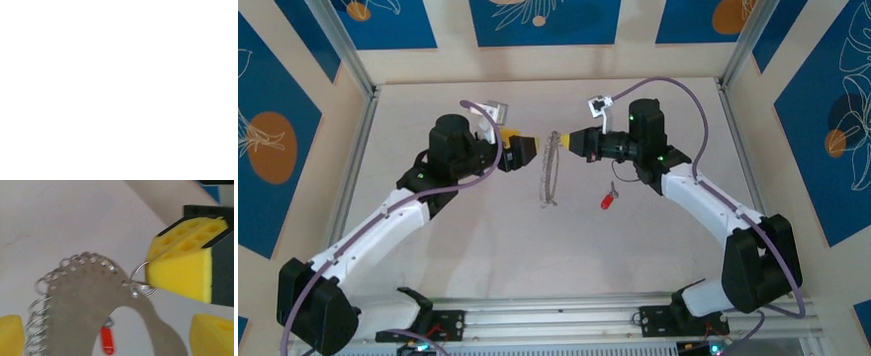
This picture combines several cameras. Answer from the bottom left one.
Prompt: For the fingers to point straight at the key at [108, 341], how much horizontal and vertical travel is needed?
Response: Needs 0.2 inches right and 10.1 inches down to point at the key at [108, 341].

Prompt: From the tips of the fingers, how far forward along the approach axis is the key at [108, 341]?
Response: 8.5 inches ahead.

